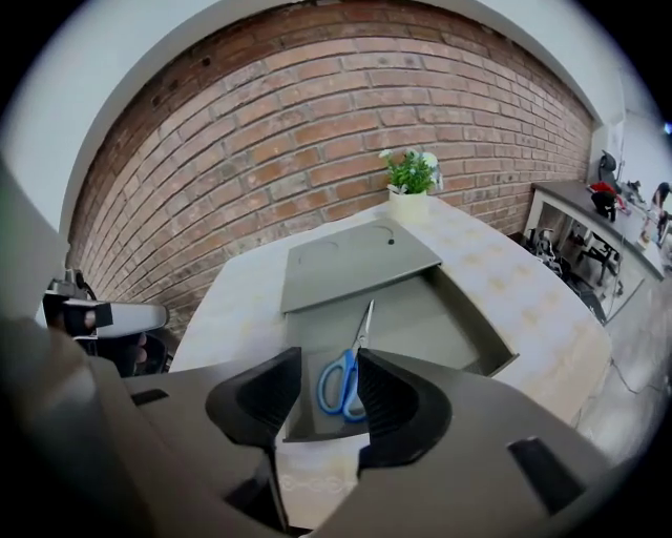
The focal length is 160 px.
Q: What's the camera depth reading for the surface at (412, 164) (inches)?
A: approx. 12.7 inches
Q: What's the camera depth reading for the surface at (338, 415) (inches)?
A: approx. 5.2 inches
Q: What's the camera depth reading for the surface at (341, 238) (inches)?
A: approx. 12.7 inches
Q: What's the camera depth reading for the surface at (386, 133) (inches)?
A: approx. 14.0 inches
Q: What's the camera depth reading for the surface at (227, 303) (inches)?
A: approx. 13.5 inches
Q: What's the camera depth reading for the surface at (323, 171) (inches)?
A: approx. 16.0 inches
Q: How far would I have to move to get from the surface at (341, 238) to the surface at (386, 133) in a straight line (inches)?
A: approx. 13.7 inches
